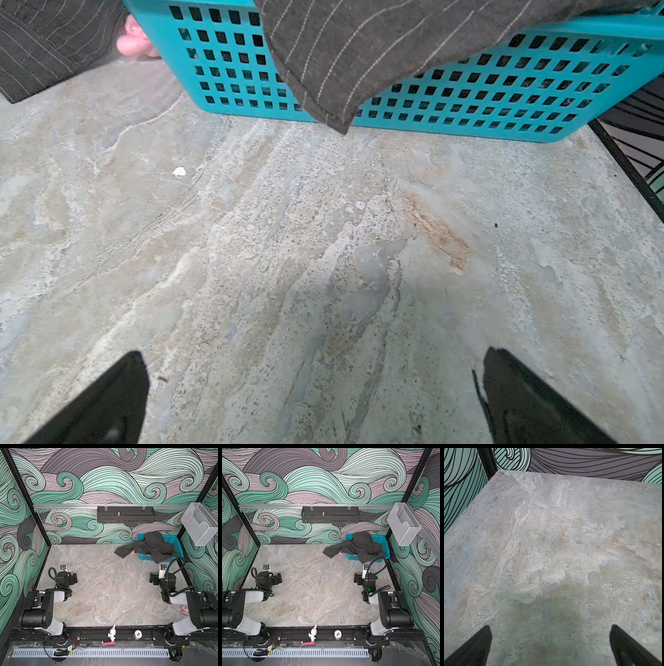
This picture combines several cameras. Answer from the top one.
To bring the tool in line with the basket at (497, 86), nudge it right.
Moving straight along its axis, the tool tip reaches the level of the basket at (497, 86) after 14 centimeters.
